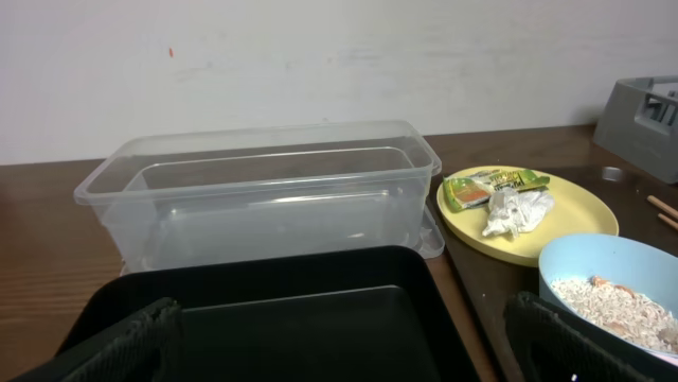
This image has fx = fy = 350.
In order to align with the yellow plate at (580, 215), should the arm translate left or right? right
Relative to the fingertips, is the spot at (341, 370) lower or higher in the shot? lower
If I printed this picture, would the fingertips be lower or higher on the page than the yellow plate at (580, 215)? lower
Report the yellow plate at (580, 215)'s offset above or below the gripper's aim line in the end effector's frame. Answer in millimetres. 127 mm down
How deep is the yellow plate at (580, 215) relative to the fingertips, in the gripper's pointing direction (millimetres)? about 273 mm
